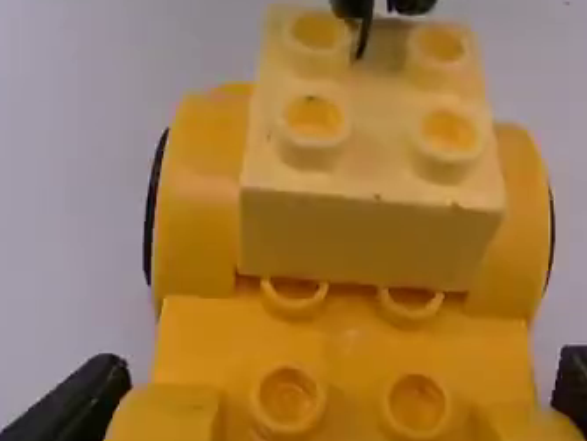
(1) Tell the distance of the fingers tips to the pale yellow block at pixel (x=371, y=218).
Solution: 1.1 inches in a straight line.
